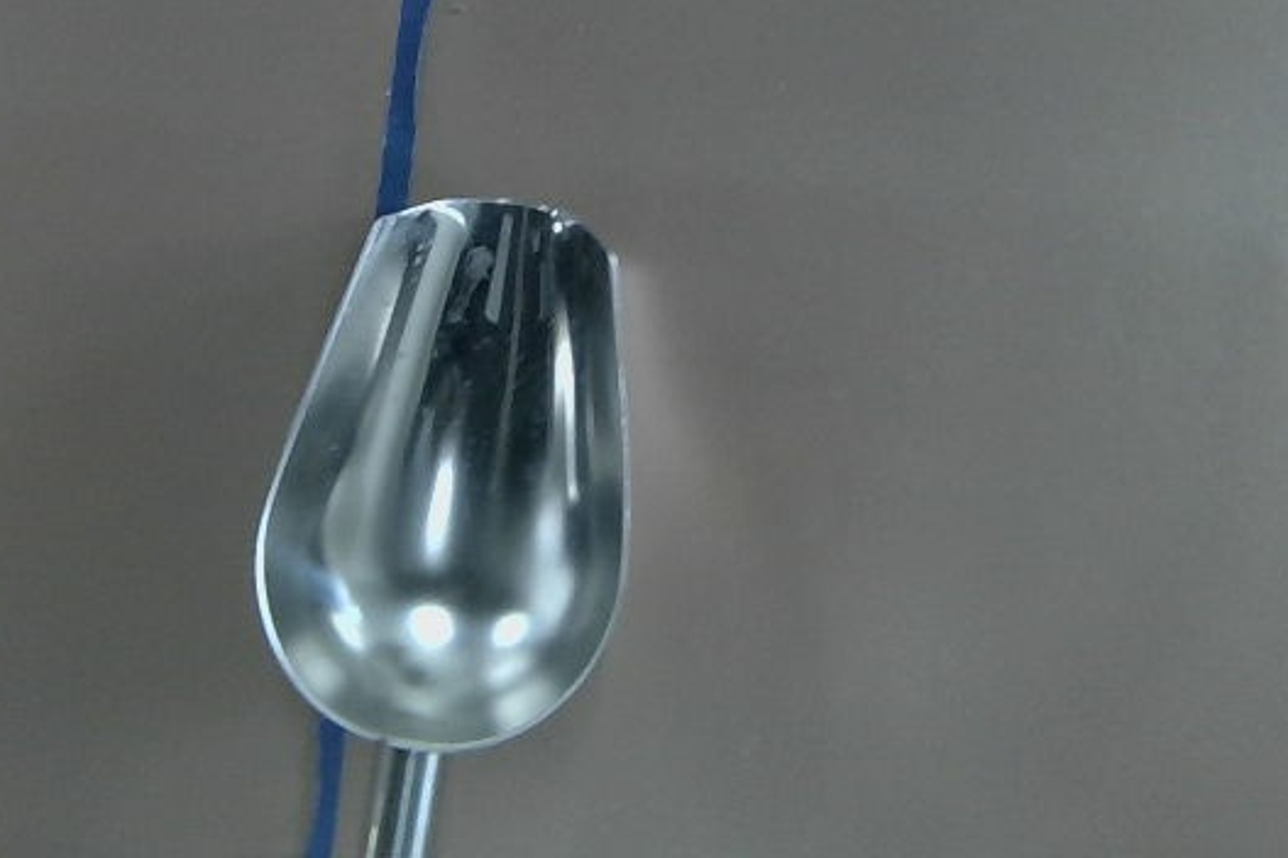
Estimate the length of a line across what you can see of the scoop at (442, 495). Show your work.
True size ~ 15.1 cm
Endpoints: (442, 201), (442, 751)
Size in pixels = 751 - 201 = 550 px
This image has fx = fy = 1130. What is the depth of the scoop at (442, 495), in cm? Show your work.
Distance from the camera = focal length * true size / size in pixels = 1130 * 15.1 / 550 = 31.0 cm
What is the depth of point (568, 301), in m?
0.320
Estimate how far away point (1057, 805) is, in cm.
31.0
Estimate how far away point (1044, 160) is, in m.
0.316
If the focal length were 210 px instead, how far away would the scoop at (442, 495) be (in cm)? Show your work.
Distance from the camera = focal length * true size / size in pixels = 210 * 15.1 / 550 = 5.8 cm
